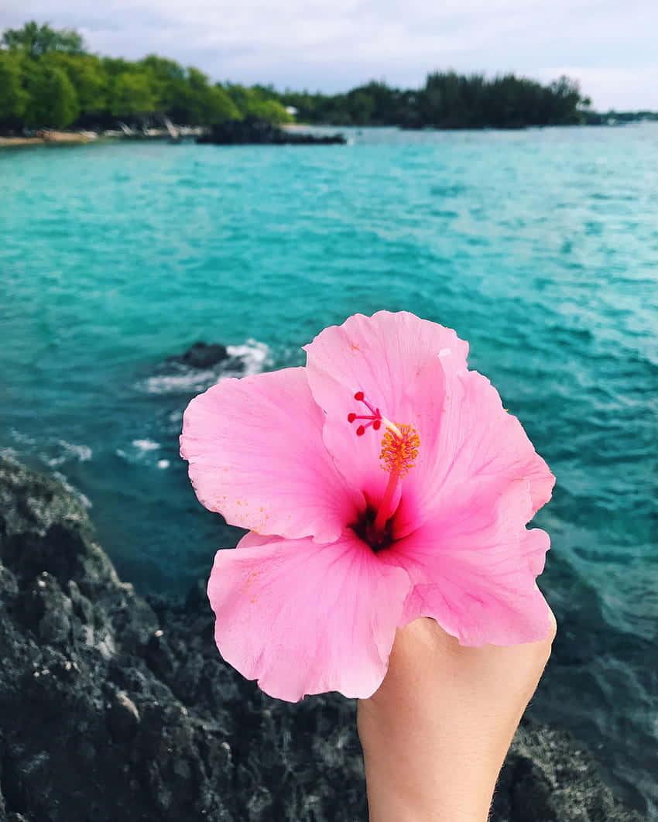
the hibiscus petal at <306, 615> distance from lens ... 35.3 centimeters.
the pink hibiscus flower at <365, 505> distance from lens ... 36.2 centimeters.
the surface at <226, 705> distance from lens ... 43.8 centimeters.
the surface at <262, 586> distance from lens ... 35.3 centimeters.
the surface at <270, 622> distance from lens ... 35.2 centimeters.
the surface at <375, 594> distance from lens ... 35.4 centimeters.
